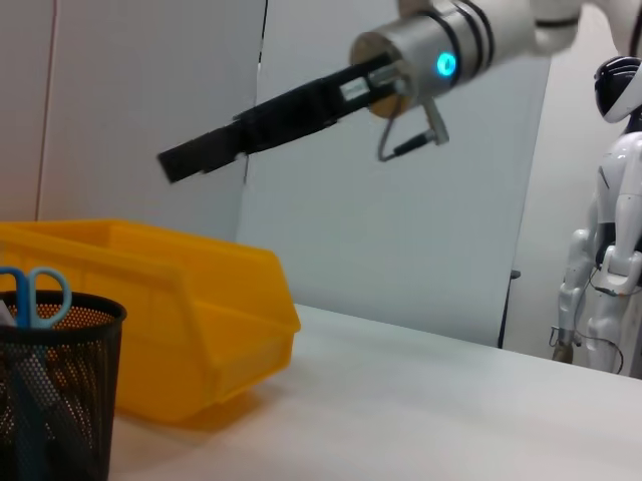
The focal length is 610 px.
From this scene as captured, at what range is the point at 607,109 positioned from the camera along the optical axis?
1.931m

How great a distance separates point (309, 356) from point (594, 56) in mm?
2114

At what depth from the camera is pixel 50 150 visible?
1.798 ft

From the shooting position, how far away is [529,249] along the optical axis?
244.8 cm

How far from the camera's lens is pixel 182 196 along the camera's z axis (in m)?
0.762

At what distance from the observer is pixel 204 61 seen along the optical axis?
75.4cm

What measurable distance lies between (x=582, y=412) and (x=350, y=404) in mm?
238

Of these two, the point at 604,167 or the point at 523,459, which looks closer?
the point at 523,459

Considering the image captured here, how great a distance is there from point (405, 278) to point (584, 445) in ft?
1.218

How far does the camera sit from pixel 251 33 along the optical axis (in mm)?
852

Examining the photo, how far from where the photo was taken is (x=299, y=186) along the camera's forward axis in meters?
0.890

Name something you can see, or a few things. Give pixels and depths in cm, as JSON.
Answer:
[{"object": "pen holder", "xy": [61, 385], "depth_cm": 31.1}, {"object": "yellow bin", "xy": [190, 337], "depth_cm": 41.5}]

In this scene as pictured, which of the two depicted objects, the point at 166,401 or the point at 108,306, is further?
the point at 166,401

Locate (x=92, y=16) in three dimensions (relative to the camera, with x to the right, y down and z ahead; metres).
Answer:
(-0.203, -0.208, 0.567)

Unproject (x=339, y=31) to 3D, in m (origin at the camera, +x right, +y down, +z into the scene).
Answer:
(0.035, -0.293, 0.850)

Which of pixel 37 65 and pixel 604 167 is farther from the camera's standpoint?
pixel 604 167

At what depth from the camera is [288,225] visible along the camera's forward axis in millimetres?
901

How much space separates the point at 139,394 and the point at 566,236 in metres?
2.239
